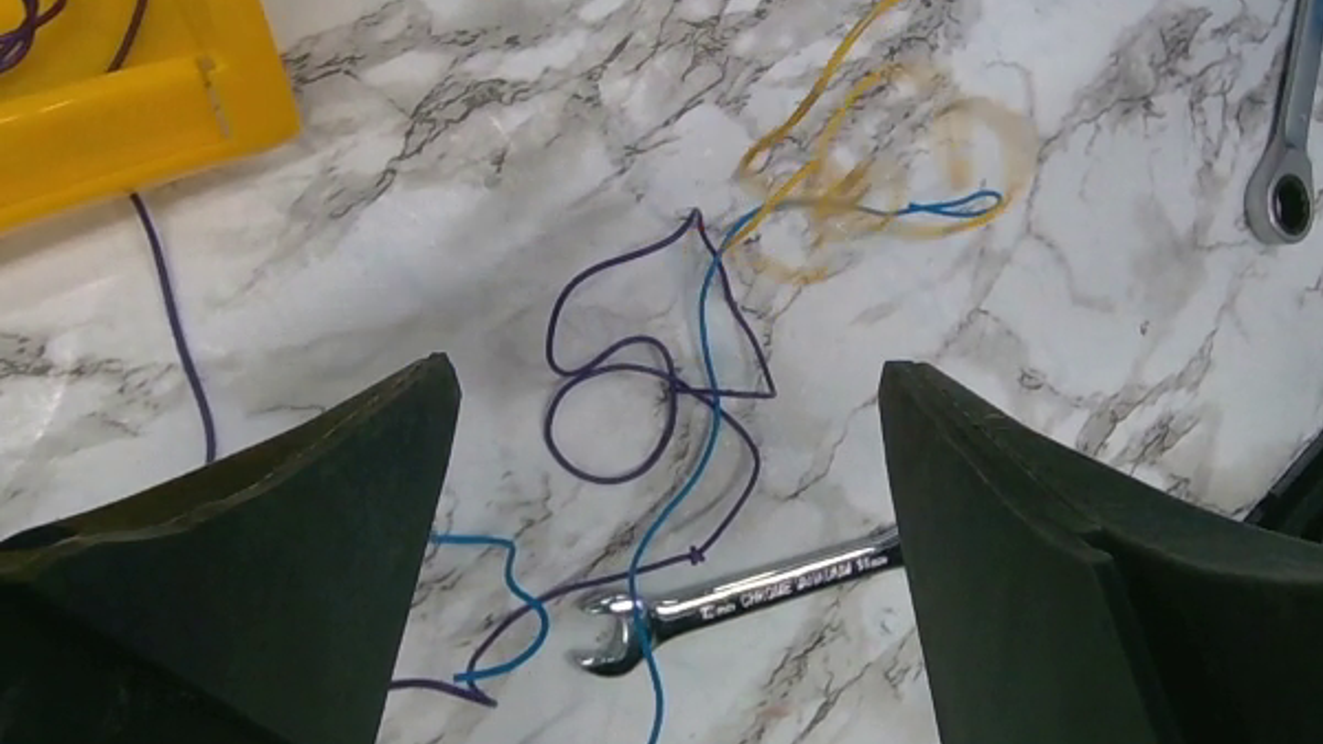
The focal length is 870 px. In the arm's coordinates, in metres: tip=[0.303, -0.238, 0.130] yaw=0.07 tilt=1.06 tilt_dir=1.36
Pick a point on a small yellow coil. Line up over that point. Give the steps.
Small yellow coil: at (842, 188)
Where the gripper would land: (521, 383)
Error right in the picture: about 0.110 m
Error up in the picture: about 0.066 m
Picture right, in the arm's axes = (cos(yaw), sin(yaw)) = (cos(0.07), sin(0.07)) = (0.998, 0.070)
Picture up, in the arm's axes = (-sin(yaw), cos(yaw)) = (-0.070, 0.998)
Move = error right * picture right + error up * picture up = 0.110 * (0.998, 0.070) + 0.066 * (-0.070, 0.998) = (0.105, 0.074) m
New position = tip + move = (0.303, -0.238) + (0.105, 0.074) = (0.408, -0.164) m
Length of the move = sqrt(0.105^2 + 0.074^2) = 0.128 m
Lined up to begin with (within 0.02 m)? 0.128 >= 0.02, so no
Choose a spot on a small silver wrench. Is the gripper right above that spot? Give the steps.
Small silver wrench: at (749, 586)
Where the gripper would land: (521, 383)
Error right in the picture: about 0.075 m
Error up in the picture: about -0.065 m
Picture right, in the arm's axes = (cos(yaw), sin(yaw)) = (cos(0.07), sin(0.07)) = (0.998, 0.070)
Picture up, in the arm's axes = (-sin(yaw), cos(yaw)) = (-0.070, 0.998)
Move = error right * picture right + error up * picture up = 0.075 * (0.998, 0.070) + (-0.065) * (-0.070, 0.998) = (0.079, -0.060) m
New position = tip + move = (0.303, -0.238) + (0.079, -0.060) = (0.382, -0.298) m
Length of the move = sqrt(0.079^2 + (-0.060)^2) = 0.099 m
Lined up (within 0.02 m)? 0.099 >= 0.02, so no
